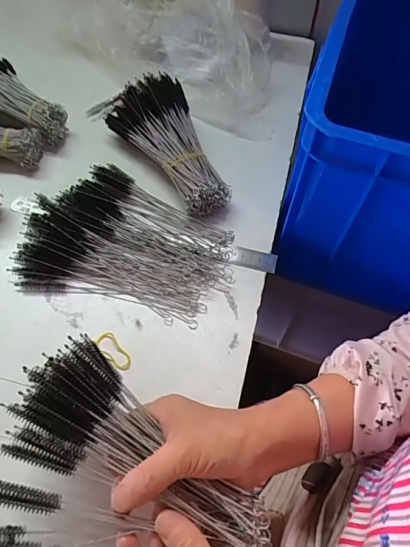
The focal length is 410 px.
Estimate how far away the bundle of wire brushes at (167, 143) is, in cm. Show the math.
Opposite edges: (138, 79), (204, 216)
Actual size ≈ 19.5 cm
Apparent size = √((204 - 138)² + (216 - 79)²) = 152 px
Depth = focal length · actual size / apparent size = 410 · 19.5 / 152 = 52.6 cm
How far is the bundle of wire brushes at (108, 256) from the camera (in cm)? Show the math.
Opposite edges: (22, 234), (232, 278)
Actual size ≈ 24.8 cm
Apparent size = √((232 - 22)² + (278 - 234)²) = 215 px
Depth = focal length · actual size / apparent size = 410 · 24.8 / 215 = 47.3 cm
